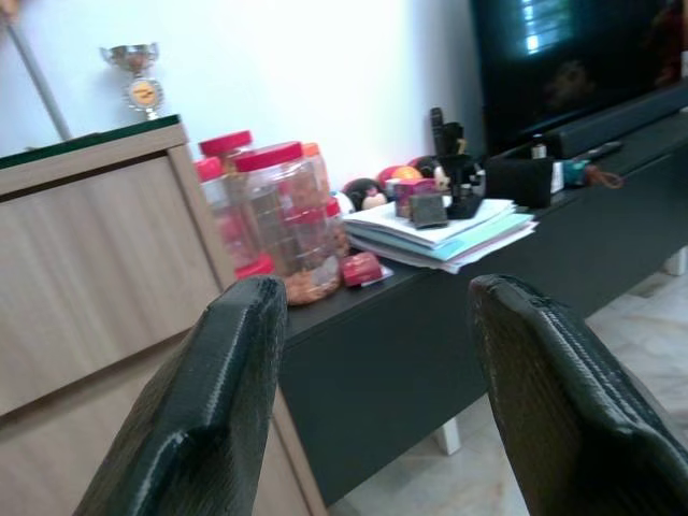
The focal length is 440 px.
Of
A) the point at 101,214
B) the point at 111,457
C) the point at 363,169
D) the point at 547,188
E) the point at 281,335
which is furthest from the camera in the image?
the point at 363,169

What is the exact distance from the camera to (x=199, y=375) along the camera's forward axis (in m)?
0.062

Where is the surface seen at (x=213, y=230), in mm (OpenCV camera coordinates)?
(-119, -24, 392)

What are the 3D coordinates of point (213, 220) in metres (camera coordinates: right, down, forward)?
(-0.118, -0.033, 0.390)

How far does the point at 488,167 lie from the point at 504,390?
38.06 inches

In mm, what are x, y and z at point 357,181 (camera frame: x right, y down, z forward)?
(26, -187, 1078)

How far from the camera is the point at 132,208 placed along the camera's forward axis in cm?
35.7

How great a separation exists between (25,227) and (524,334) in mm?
368

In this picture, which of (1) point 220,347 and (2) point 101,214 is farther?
(2) point 101,214

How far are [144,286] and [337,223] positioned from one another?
1.793 feet

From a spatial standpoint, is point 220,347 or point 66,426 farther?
point 66,426

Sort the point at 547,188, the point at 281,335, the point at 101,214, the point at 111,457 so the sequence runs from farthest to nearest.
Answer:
the point at 547,188 → the point at 101,214 → the point at 281,335 → the point at 111,457

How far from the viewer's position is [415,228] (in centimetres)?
80.0

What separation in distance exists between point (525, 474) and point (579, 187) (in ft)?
3.316

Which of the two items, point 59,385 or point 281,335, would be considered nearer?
point 281,335

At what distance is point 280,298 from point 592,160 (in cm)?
121.4

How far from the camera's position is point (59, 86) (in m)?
0.789

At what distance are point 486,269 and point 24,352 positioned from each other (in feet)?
2.306

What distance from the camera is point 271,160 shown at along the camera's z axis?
707 millimetres

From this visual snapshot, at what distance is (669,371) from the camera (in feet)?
3.715

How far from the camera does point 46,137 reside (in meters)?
0.771

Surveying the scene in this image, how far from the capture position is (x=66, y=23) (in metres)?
0.778

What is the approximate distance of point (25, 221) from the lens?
323 mm
